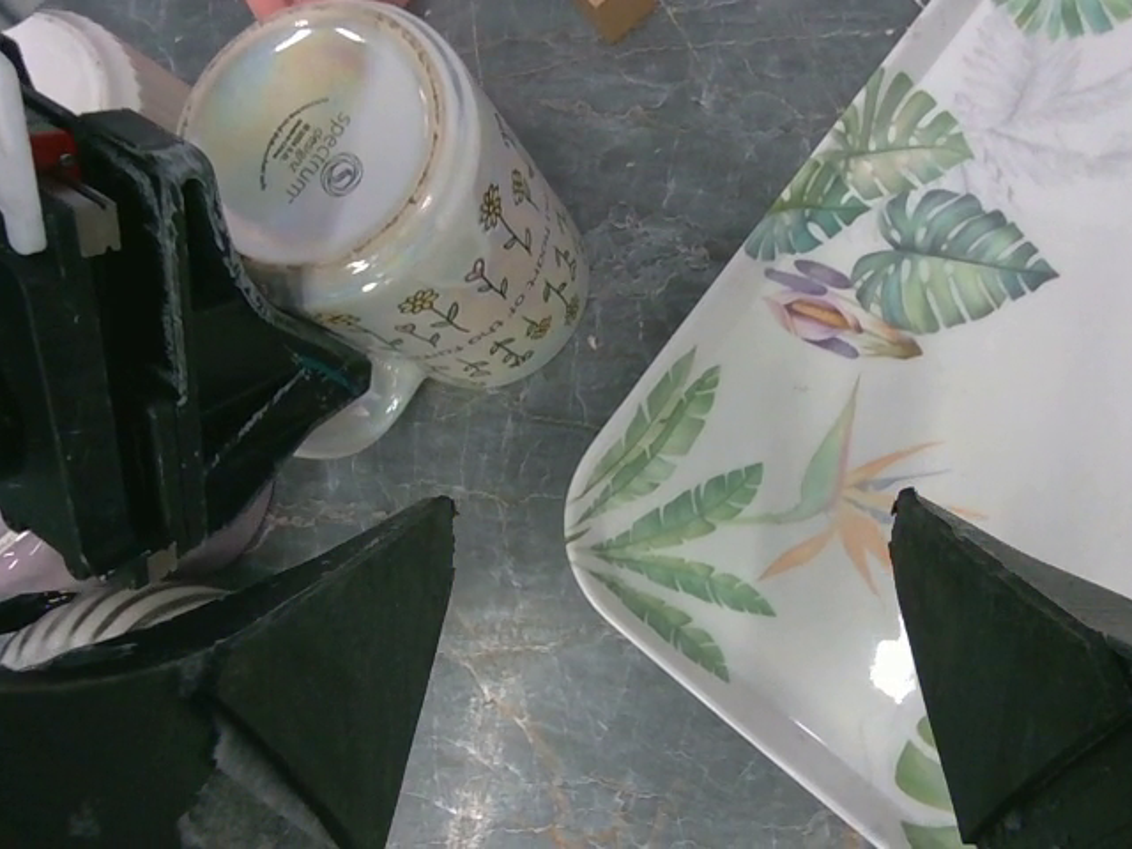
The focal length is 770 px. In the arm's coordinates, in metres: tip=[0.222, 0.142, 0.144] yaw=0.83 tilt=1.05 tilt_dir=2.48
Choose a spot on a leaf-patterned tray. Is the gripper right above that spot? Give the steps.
Leaf-patterned tray: at (1065, 319)
Spot straight below the gripper: (728, 530)
Error right in the image ≈ 0.121 m
Error up in the image ≈ 0.073 m
Image right, in the arm's axes = (cos(yaw), sin(yaw)) = (cos(0.83), sin(0.83)) = (0.675, 0.738)
Image up, in the arm's axes = (-sin(yaw), cos(yaw)) = (-0.738, 0.675)
Move = error right × image right + error up × image up = 0.121 × (0.675, 0.738) + 0.073 × (-0.738, 0.675) = (0.028, 0.139) m
Goal = tip + move = (0.222, 0.142) + (0.028, 0.139) = (0.250, 0.281) m
Length of the move = √(0.028² + 0.139²) = 0.142 m
Lined up (within 0.02 m)? 0.142 ≥ 0.02, so no
